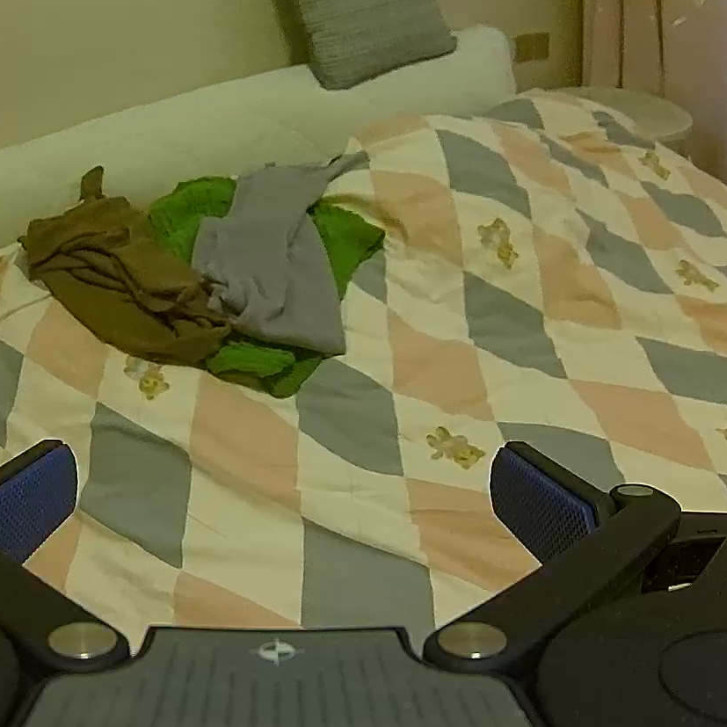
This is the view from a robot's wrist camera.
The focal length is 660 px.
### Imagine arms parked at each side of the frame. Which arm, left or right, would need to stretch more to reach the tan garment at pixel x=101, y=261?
right

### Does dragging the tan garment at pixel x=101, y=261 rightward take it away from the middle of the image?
no

